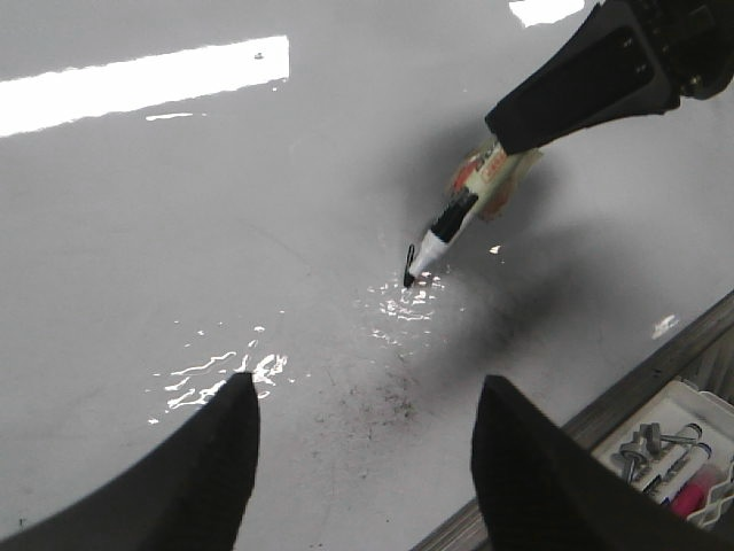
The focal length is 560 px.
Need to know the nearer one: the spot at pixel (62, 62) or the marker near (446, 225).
the spot at pixel (62, 62)
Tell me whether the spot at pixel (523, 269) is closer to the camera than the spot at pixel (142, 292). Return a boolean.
false
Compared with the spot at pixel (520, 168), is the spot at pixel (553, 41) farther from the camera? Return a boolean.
true
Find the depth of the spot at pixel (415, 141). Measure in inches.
about 12.4 in
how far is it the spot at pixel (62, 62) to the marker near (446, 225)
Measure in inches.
about 7.2 in
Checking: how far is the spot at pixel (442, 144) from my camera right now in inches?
about 12.8 in
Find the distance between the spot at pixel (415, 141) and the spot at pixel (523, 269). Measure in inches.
about 3.8 in
